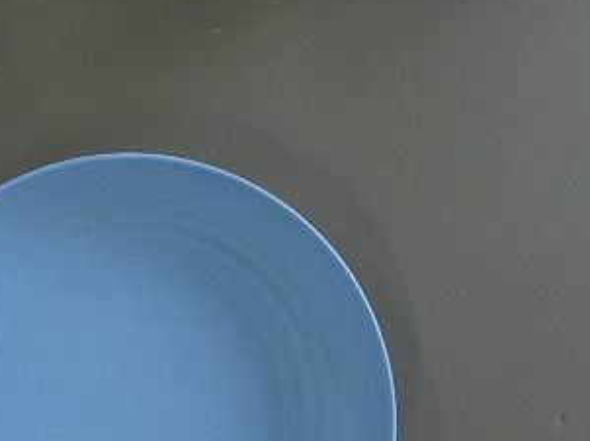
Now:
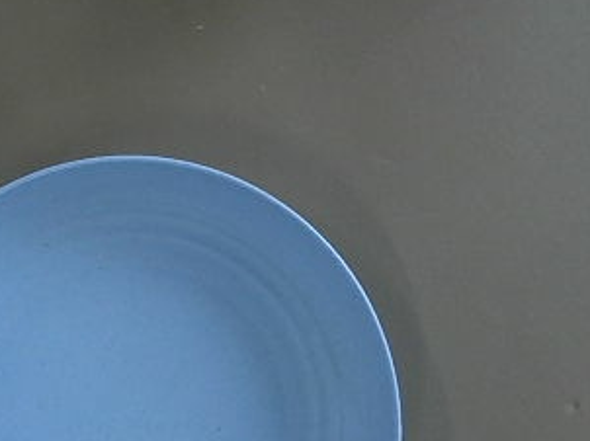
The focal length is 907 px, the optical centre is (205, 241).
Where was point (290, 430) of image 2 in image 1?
[286, 430]
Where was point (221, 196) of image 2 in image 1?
[231, 197]
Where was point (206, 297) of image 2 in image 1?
[210, 296]
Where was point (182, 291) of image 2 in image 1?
[187, 289]
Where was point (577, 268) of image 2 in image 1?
[571, 285]
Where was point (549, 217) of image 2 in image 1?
[547, 235]
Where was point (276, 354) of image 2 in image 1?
[276, 355]
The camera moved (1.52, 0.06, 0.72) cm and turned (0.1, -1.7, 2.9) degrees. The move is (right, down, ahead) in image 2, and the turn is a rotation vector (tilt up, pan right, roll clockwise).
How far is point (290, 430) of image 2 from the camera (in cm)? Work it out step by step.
In image 1: (286, 430)
Lens distortion: small
Corrected for the turn = (286, 430) rotated by (-0.1, 1.7, -2.9) degrees = (323, 427)
Shift in x = 323 - 290 = 33 px
Pixels from centre = 323 - 205 = 118 px
Depth = (focal length × move right - pixels from centre × move ahead) / shift = (907 × 1.52 - 118 × 0.72) / 33 = (1378.64 - 84.96) / 33 = 1293.68 / 33 = 39.2 cm
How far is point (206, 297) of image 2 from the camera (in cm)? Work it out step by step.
In image 1: (210, 296)
Lens distortion: small
Corrected for the turn = (210, 296) rotated by (-0.1, 1.7, -2.9) degrees = (240, 297)
Shift in x = 240 - 206 = 34 px
Pixels from centre = 240 - 205 = 35 px
Depth = (focal length × move right - pixels from centre × move ahead) / shift = (907 × 1.52 - 35 × 0.72) / 34 = (1378.64 - 25.2) / 34 = 1353.44 / 34 = 39.8 cm
